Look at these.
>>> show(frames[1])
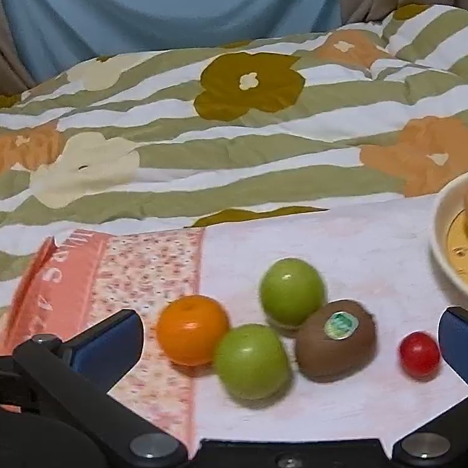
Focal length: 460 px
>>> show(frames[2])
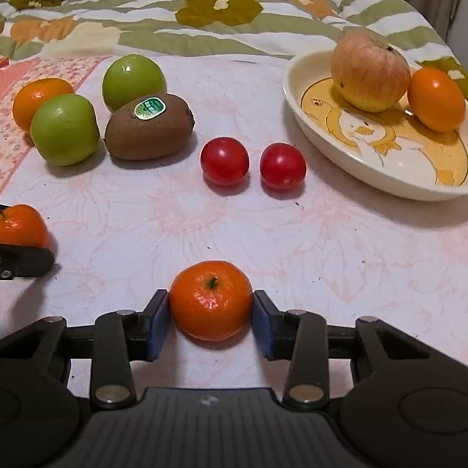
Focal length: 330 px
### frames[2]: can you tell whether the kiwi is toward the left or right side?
left

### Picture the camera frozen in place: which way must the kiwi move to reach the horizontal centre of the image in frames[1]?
left

